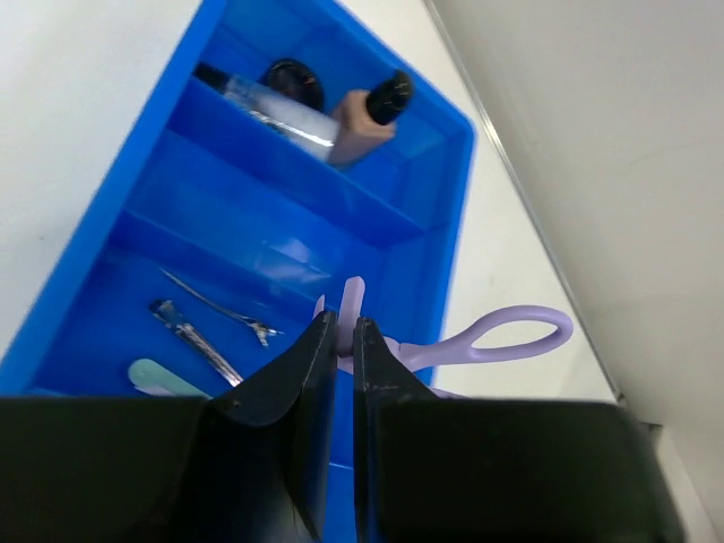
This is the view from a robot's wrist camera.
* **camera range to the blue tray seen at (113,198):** 0.18 meters
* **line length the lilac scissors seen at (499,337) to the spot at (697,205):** 0.26 meters
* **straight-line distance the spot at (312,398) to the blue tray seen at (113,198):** 0.14 meters
